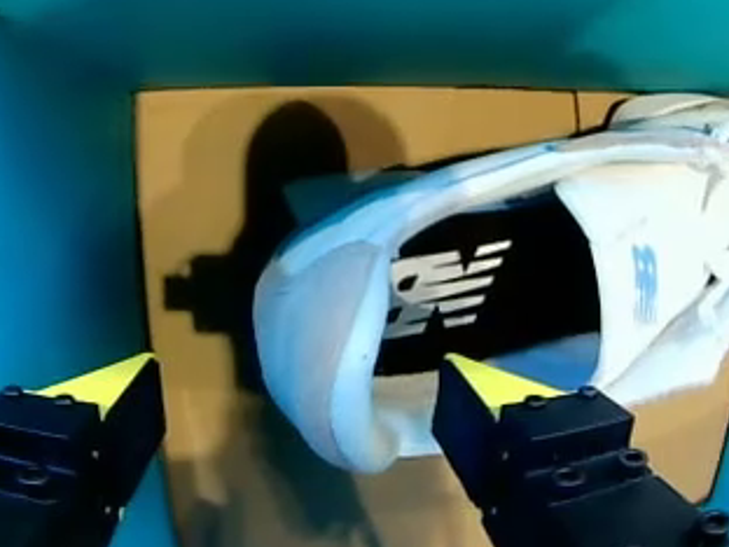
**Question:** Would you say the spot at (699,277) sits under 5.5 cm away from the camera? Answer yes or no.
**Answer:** No.

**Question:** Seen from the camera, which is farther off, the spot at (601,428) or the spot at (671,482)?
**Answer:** The spot at (671,482).

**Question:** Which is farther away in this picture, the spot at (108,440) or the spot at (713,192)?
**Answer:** The spot at (713,192).

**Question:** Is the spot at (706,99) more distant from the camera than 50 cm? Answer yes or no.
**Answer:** No.

